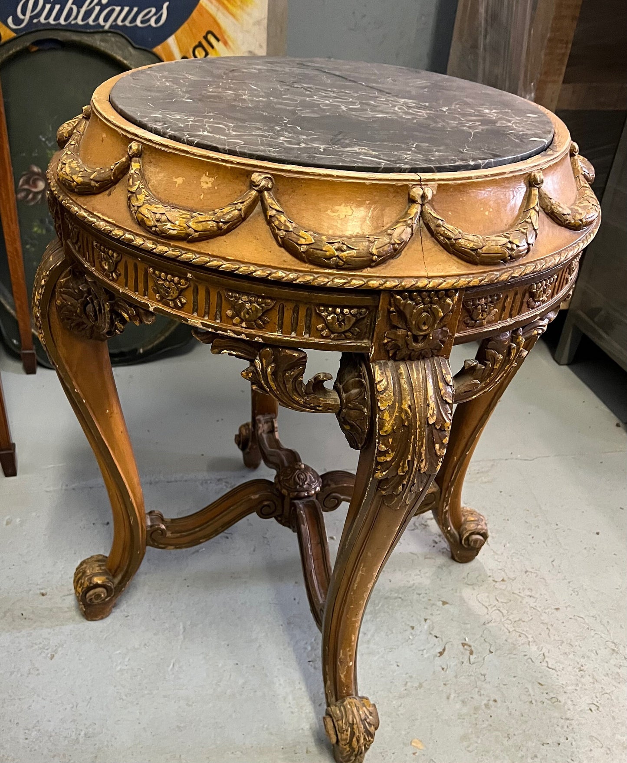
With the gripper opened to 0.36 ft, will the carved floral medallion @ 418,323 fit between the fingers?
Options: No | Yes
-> Yes
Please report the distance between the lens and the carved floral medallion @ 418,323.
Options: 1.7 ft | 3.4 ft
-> 3.4 ft
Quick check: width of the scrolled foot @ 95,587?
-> 0.2 ft
